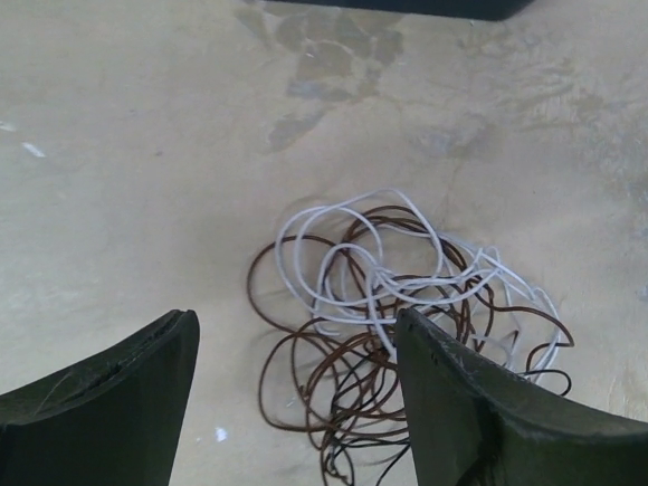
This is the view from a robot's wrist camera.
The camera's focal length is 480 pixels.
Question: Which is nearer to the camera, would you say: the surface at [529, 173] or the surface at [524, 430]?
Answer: the surface at [524, 430]

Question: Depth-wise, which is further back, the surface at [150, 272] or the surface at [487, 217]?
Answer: the surface at [487, 217]

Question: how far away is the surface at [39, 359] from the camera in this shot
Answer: about 21.1 centimetres

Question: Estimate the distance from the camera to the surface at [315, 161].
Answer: about 24.2 centimetres

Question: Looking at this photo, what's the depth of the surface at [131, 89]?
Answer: about 22.0 centimetres

